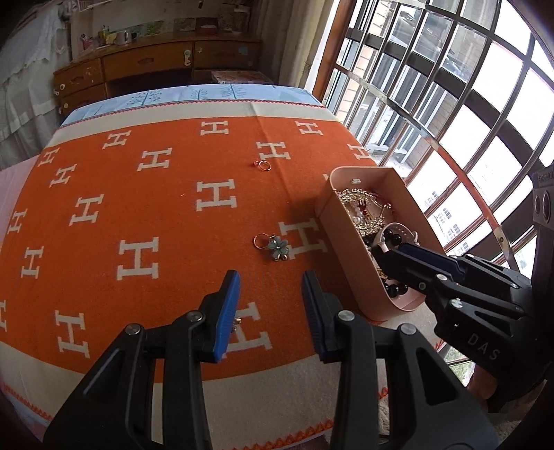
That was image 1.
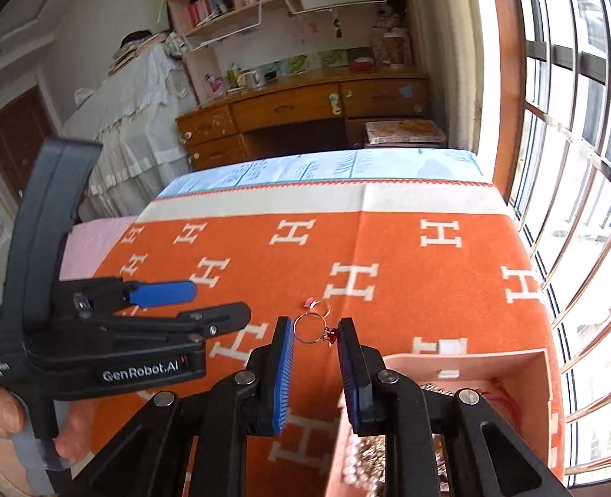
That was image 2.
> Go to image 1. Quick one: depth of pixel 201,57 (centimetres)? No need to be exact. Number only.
80
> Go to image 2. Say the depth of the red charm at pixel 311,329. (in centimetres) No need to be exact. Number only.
22
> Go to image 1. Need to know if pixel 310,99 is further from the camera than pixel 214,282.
yes
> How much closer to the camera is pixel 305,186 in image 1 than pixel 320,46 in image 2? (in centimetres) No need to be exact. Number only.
92
